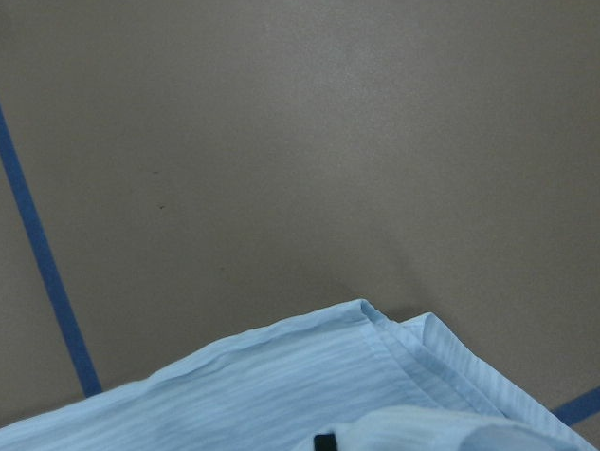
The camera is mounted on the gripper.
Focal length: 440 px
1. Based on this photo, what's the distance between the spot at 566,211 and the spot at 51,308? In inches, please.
10.9in.
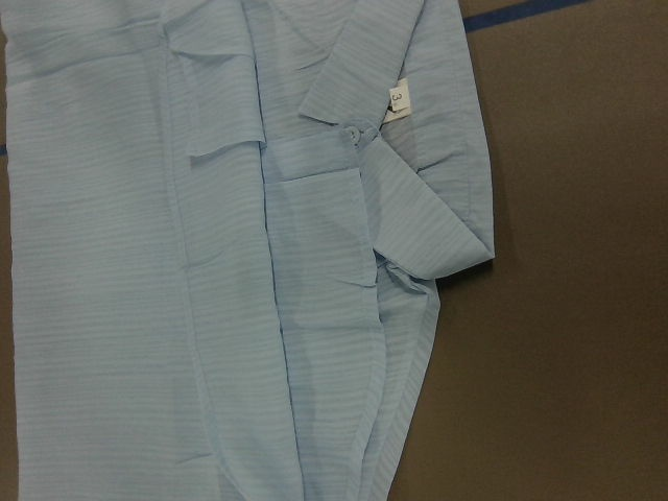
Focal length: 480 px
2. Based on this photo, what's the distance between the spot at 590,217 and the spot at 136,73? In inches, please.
13.6in.
